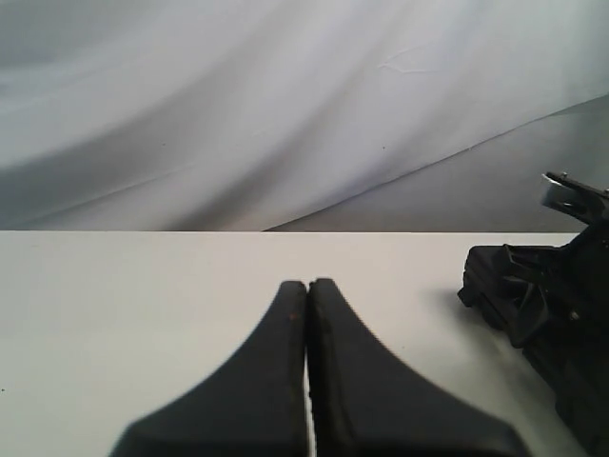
farther from camera: pixel (x=244, y=271) or pixel (x=220, y=53)?
Answer:
pixel (x=220, y=53)
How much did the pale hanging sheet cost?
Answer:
Can't tell from the photo.
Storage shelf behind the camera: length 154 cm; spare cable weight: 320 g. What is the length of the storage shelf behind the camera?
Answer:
154 cm
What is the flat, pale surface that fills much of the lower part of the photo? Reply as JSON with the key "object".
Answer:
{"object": "tabletop"}
If you stretched a string from pixel (x=220, y=53) straight to pixel (x=244, y=271), how long would it be?
Answer:
45.9 cm
Find the distance between pixel (x=360, y=376) and the dark mass seen at (x=562, y=332).
Answer:
39.7 cm
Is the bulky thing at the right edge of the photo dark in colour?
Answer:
Yes, it's dark.
So how far away from us is the dark mass seen at (x=562, y=332) in this picture?
Answer:
40.0 cm
